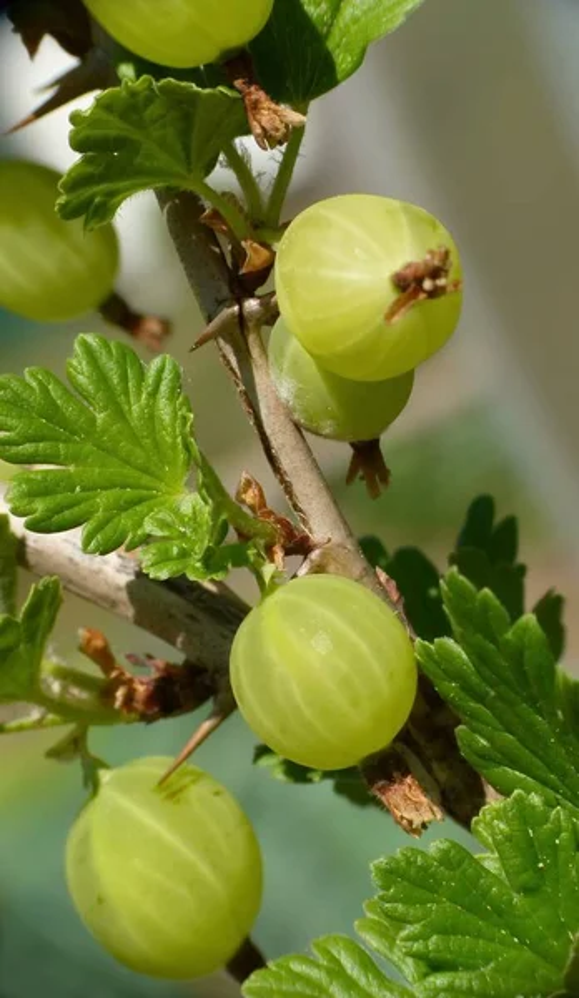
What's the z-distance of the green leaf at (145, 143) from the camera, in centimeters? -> The camera sees the green leaf at (145, 143) at a depth of 13.8 centimeters.
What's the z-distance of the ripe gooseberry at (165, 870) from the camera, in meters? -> The estimated depth of the ripe gooseberry at (165, 870) from the camera is 0.151 meters.
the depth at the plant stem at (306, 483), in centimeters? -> The camera is separated from the plant stem at (306, 483) by 14.4 centimeters.
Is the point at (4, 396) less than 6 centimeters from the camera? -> no
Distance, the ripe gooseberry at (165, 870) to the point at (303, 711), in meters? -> The ripe gooseberry at (165, 870) and the point at (303, 711) are 0.026 meters apart.
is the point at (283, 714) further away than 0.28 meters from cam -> no
